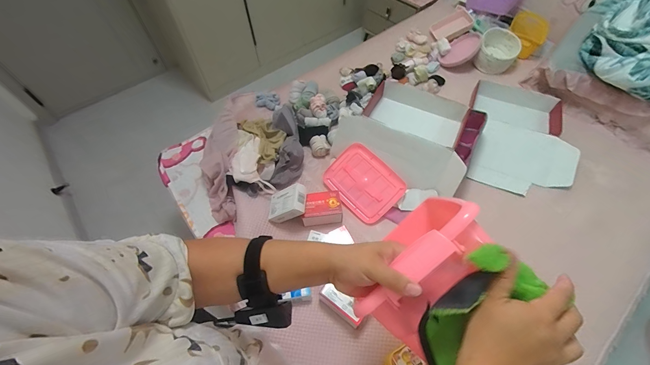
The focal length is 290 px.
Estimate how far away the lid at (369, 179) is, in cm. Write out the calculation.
Opposite edges: (337, 156), (390, 208)
True size ≈ 27.1 cm
Size in pixels = √((390 − 337)² + (208 − 156)²) = 74 px
Depth = focal length × true size / size in pixels = 290 × 27.1 / 74 = 106.2 cm
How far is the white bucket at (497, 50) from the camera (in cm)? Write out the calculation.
Opposite edges: (505, 28), (489, 74)
True size ≈ 24.2 cm
Size in pixels = √((505 − 489)² + (74 − 28)²) = 49 px
Depth = focal length × true size / size in pixels = 290 × 24.2 / 49 = 143.2 cm
